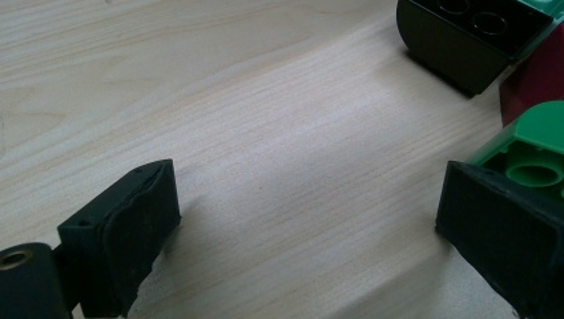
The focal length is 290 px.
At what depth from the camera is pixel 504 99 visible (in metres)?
0.118

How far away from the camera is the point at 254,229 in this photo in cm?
9.6

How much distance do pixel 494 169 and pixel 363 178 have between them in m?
0.039

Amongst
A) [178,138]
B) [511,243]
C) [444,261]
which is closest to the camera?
[511,243]

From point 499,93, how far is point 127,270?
149 mm

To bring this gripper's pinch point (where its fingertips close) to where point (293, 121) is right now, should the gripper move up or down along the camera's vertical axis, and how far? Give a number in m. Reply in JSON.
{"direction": "up", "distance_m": 0.023}

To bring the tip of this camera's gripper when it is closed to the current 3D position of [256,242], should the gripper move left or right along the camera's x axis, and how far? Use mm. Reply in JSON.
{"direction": "left", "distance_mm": 18}

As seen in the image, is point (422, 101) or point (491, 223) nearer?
point (491, 223)

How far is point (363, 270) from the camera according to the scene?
0.090m

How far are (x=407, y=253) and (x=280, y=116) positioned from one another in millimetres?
68

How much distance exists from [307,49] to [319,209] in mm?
77

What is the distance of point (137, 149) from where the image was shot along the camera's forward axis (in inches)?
4.37

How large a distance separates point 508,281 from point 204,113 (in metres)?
0.109

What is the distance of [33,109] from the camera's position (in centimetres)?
12.0

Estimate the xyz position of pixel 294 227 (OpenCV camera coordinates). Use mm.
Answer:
(4, 23, 96)

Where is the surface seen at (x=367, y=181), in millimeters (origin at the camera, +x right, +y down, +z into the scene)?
(31, 8, 104)

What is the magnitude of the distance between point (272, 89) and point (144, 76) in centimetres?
5.8

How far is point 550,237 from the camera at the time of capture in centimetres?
5.6

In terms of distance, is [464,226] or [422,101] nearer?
[464,226]

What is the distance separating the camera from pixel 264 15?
147 mm

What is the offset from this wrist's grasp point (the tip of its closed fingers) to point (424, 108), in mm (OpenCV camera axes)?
(50, -29, 5)

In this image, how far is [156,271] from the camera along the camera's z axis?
0.296 feet

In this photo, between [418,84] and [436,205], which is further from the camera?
[418,84]

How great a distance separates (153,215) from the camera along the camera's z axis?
0.241ft

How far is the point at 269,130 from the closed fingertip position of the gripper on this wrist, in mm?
24

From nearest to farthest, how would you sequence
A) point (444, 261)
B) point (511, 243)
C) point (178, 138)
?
point (511, 243) → point (444, 261) → point (178, 138)

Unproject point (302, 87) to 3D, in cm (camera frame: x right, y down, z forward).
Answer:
(0.9, -3.1, 12.4)
